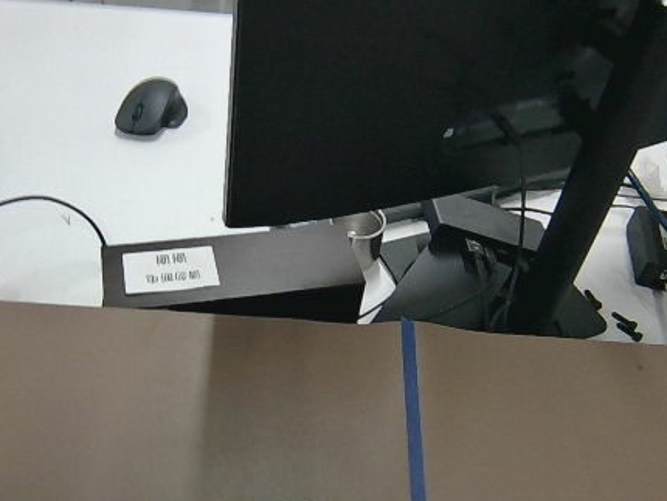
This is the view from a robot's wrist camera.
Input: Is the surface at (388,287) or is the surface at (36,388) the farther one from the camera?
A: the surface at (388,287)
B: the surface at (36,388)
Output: A
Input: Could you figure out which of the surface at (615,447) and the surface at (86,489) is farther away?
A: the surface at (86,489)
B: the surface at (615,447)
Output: B
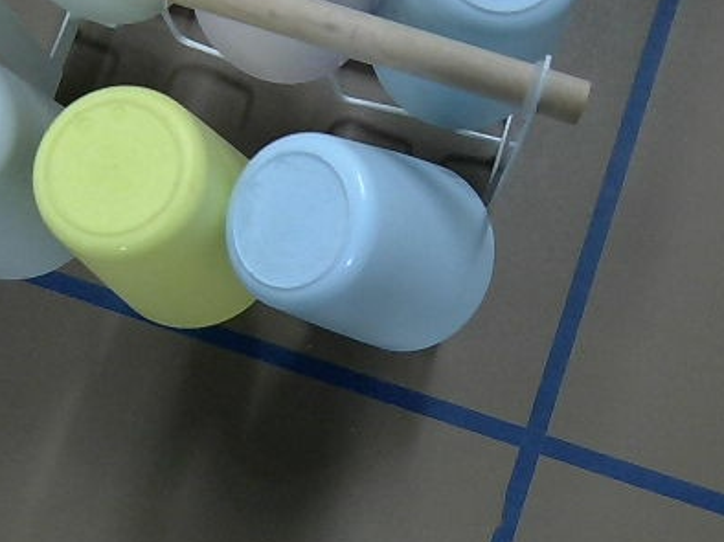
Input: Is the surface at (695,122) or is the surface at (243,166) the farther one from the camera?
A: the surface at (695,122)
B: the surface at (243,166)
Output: A
